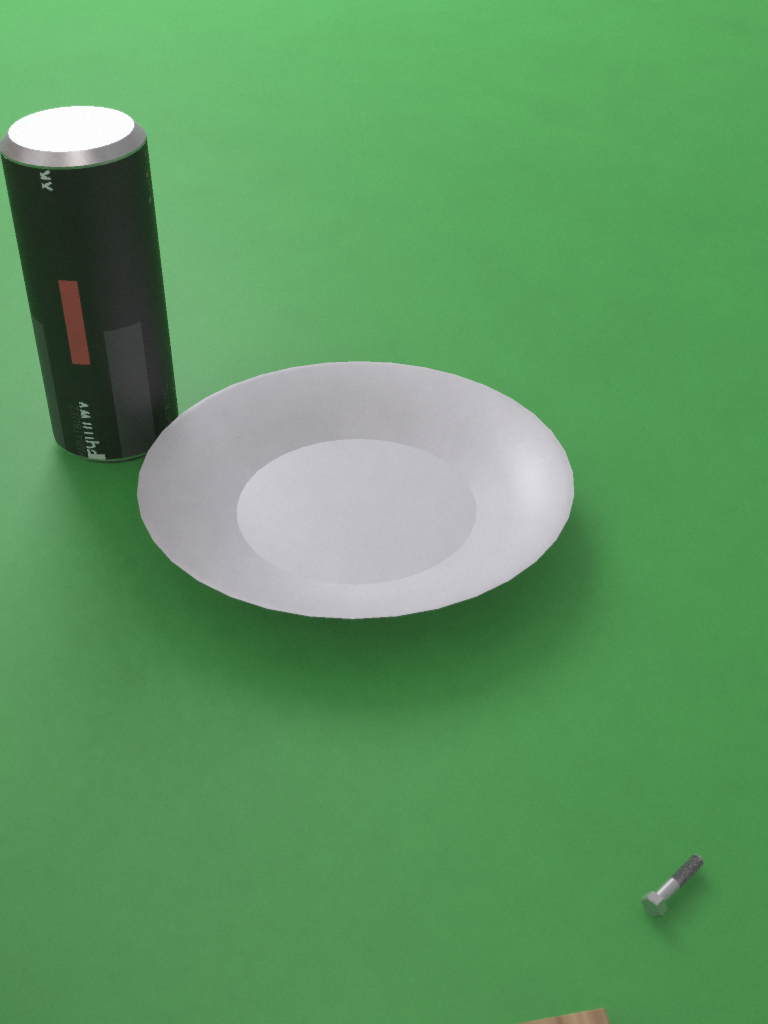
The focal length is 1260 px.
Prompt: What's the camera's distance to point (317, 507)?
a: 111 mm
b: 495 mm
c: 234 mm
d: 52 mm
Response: b

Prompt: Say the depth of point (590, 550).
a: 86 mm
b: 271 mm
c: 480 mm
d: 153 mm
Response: c

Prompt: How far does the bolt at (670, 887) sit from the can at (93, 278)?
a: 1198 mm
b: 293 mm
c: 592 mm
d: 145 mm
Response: b

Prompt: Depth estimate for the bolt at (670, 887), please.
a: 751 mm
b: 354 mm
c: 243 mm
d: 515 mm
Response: b

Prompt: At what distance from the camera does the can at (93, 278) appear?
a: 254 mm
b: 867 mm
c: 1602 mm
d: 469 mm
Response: d

